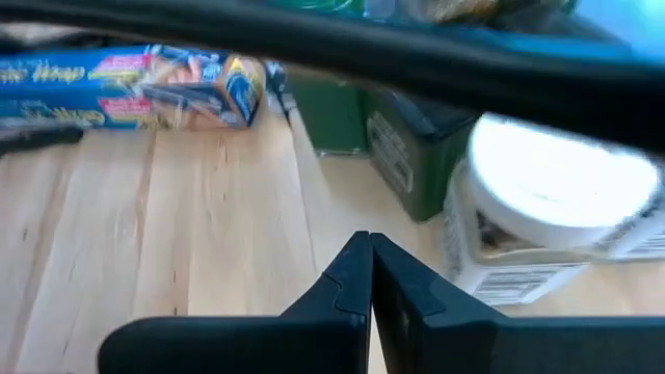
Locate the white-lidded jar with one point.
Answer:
[550, 197]

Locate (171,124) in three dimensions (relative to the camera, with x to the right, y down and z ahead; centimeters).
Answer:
(-16.5, -6.4, 33.2)

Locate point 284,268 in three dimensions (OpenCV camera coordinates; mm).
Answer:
(-40, 58, 247)

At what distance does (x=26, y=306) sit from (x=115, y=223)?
0.285 feet

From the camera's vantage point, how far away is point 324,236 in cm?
20.7

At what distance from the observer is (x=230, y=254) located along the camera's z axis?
260 mm

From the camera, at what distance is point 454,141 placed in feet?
0.464

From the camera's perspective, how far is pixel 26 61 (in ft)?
1.114

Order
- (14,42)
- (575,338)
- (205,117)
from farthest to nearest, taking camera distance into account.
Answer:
(14,42) > (205,117) > (575,338)

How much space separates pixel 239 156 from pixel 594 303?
0.275 m

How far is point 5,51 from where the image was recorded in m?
0.365

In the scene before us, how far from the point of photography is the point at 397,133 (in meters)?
0.156

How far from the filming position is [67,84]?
312mm

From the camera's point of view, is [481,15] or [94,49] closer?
[481,15]

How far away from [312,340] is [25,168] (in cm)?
45.3

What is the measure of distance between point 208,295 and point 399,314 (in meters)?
0.213

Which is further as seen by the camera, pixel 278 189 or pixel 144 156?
pixel 144 156

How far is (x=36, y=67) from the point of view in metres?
0.333
